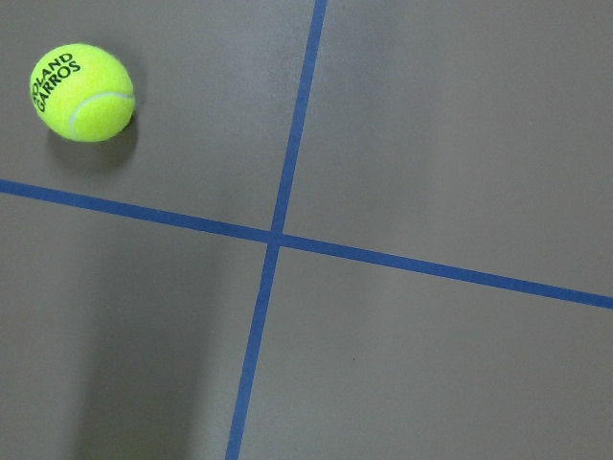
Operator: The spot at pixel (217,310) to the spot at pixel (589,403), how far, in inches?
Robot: 12.4 in
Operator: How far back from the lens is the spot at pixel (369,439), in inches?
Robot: 13.8 in
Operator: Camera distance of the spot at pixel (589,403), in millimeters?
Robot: 367 mm
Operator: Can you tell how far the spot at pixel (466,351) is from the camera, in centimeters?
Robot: 36.2 cm
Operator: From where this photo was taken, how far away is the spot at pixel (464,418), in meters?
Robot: 0.357 m
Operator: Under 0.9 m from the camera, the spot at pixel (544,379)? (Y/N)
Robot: Y
